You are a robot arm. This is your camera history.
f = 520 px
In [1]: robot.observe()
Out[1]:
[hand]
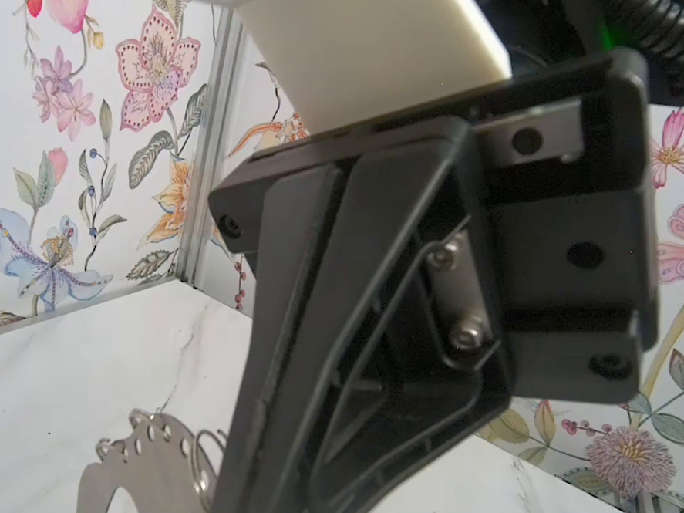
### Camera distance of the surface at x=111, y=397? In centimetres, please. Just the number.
51.5

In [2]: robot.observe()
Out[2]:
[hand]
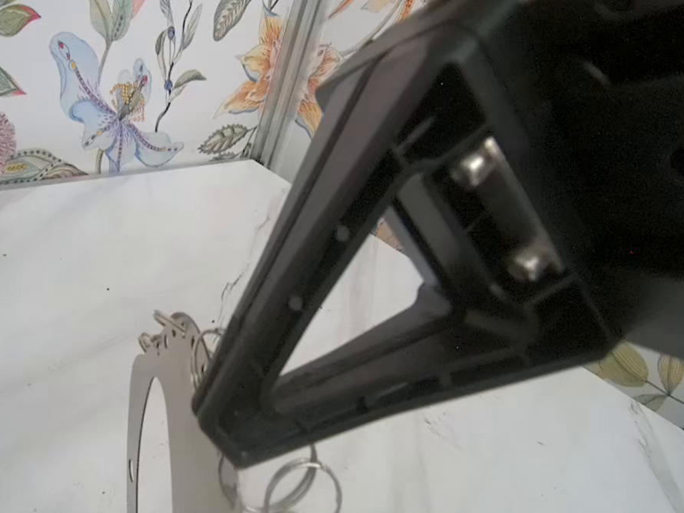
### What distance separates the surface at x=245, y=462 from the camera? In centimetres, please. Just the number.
10.3

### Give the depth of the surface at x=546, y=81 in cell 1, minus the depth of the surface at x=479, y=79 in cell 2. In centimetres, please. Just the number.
3.0

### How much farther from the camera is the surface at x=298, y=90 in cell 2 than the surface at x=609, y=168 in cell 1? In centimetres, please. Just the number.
71.8

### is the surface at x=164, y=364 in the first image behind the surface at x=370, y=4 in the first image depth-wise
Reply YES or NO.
YES

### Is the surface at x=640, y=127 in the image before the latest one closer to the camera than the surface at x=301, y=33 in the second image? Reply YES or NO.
YES

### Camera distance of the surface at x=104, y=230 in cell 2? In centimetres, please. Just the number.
47.8

